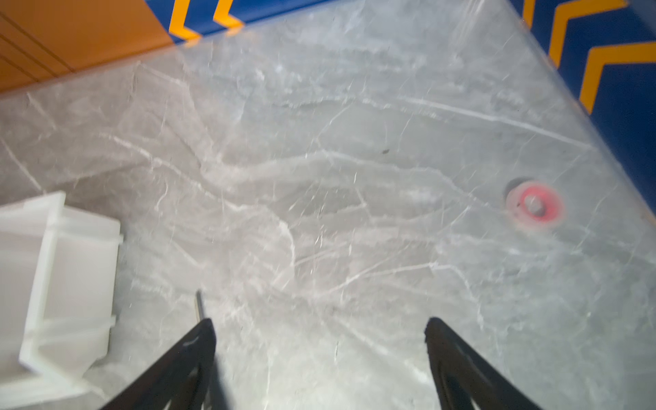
**How far forward of the tool tip is the screwdriver at (200,301), along the tool axis? Measure in cm. Just the number.**
12.6

**Looking down the gripper's axis, how far ahead of the tips is the bin at (81,248)? Measure in cm. Just the number.**
13.8

**On which side, left or right, of the fingers is the screwdriver at (200,301)?**
left

**Which side of the fingers is the bin at (81,248) on, and how far over? Measure in cm. Just the number. Positive means right.**
-26.5

